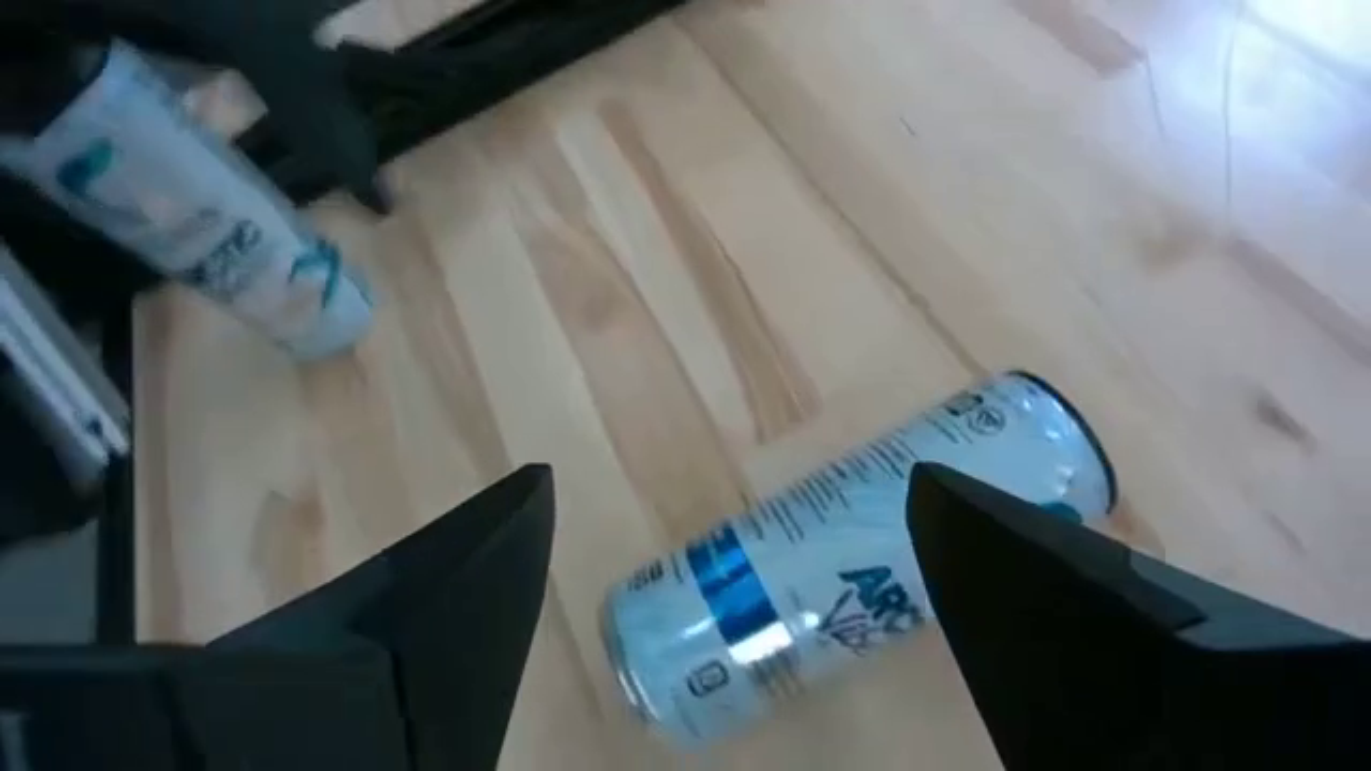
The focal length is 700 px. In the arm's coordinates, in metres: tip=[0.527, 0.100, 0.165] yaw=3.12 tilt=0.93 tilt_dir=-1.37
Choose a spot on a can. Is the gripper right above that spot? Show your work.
Can: at (857, 560)
Where the gripper would land: (826, 627)
Error right in the picture ≈ 0.011 m
Error up in the picture ≈ 0.017 m
Picture right, in the arm's axes = (cos(yaw), sin(yaw)) = (cos(3.12), sin(3.12)) = (-1.000, 0.022)
Picture up, in the arm's axes = (-sin(yaw), cos(yaw)) = (-0.022, -1.000)
Move = error right × picture right + error up × picture up = 0.011 × (-1.000, 0.022) + 0.017 × (-0.022, -1.000) = (-0.011, -0.017) m
Target = tip + move = (0.527, 0.100) + (-0.011, -0.017) = (0.516, 0.083) m
Distance to move = √((-0.011)² + (-0.017)²) = 0.02025 m
Lined up (within 0.02 m)? 0.02025 ≥ 0.02, so no
